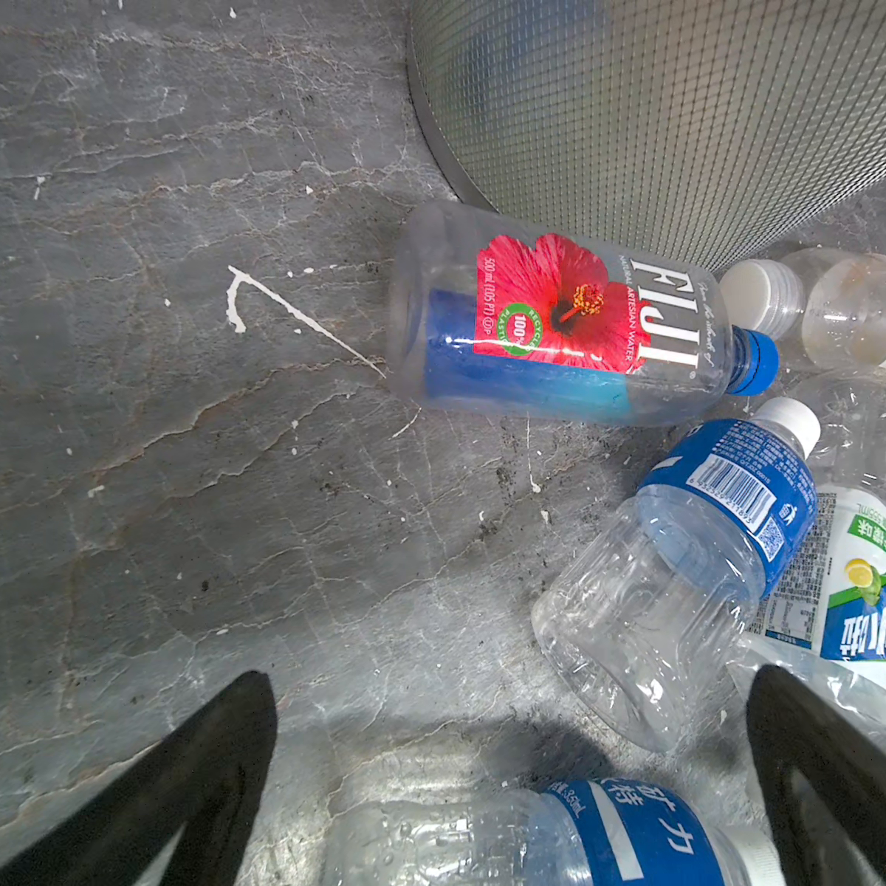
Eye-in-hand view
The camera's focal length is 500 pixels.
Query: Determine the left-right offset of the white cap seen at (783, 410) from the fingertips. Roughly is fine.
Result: 13 centimetres to the right
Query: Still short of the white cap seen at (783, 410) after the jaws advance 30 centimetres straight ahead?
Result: no
